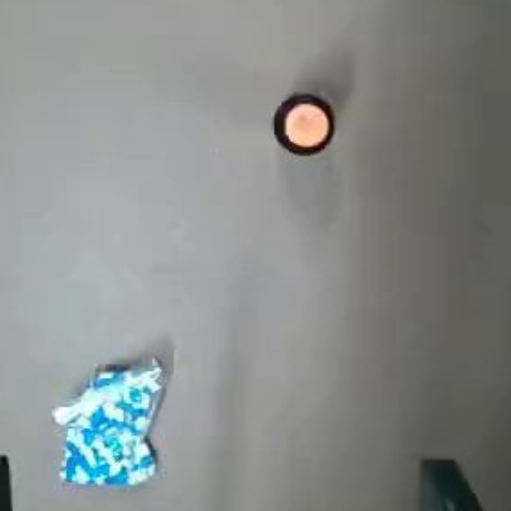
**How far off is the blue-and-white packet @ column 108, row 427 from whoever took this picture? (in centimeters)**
about 60 cm

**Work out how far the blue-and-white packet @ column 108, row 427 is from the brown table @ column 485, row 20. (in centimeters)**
about 46 cm

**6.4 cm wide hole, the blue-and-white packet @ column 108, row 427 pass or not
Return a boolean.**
false

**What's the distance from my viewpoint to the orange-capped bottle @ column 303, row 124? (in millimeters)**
about 477 mm

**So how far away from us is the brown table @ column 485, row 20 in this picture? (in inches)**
about 22 in

